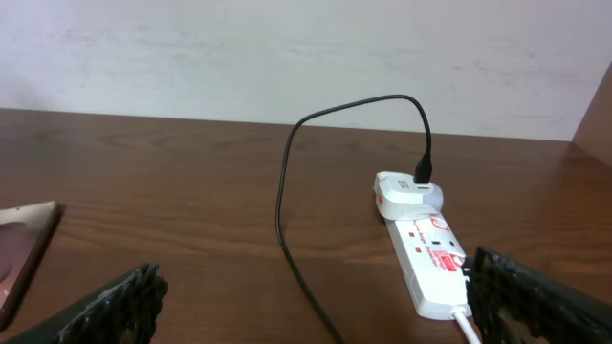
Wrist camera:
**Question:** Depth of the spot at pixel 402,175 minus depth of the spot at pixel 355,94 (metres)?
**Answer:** -0.227 meters

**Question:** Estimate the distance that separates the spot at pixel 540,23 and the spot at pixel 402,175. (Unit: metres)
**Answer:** 0.423 meters

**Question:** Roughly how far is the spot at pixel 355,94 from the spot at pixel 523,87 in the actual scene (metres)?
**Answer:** 0.317 meters

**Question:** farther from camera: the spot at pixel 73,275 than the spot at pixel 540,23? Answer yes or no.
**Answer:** no

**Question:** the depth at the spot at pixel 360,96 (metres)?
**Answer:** 0.588 meters

